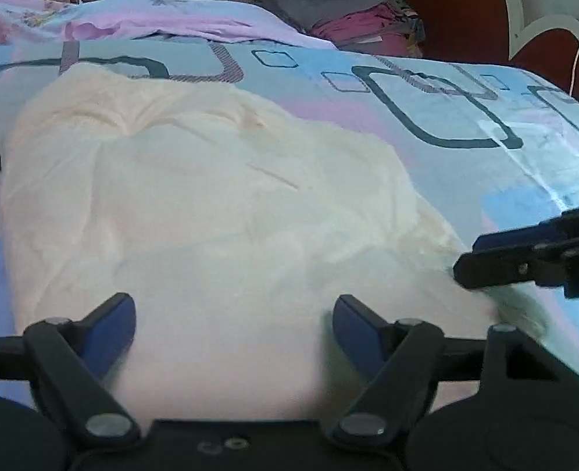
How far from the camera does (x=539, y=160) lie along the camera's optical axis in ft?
1.86

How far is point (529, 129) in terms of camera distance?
660mm

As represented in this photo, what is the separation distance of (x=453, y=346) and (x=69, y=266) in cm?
13.1

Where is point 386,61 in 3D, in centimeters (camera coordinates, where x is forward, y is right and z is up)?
(71.9, 18.0, 30.7)

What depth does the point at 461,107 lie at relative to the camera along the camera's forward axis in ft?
2.11

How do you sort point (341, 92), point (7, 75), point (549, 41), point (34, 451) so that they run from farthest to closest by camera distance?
point (549, 41) → point (341, 92) → point (7, 75) → point (34, 451)

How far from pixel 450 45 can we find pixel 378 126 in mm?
1314

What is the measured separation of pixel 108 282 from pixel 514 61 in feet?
5.17

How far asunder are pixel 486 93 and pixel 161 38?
611 millimetres

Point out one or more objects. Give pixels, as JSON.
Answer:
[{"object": "cream garment", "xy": [202, 211]}]

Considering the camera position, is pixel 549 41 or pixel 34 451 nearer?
pixel 34 451

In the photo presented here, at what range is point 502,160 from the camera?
1.721 feet

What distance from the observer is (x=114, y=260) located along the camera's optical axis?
15.3cm

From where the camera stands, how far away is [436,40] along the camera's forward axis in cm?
157.0

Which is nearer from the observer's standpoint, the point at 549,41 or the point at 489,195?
the point at 489,195

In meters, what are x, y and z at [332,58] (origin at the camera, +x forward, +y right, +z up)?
(0.656, 0.074, 0.283)

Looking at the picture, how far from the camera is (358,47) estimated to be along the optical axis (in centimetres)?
140.7

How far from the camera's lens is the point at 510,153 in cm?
55.4
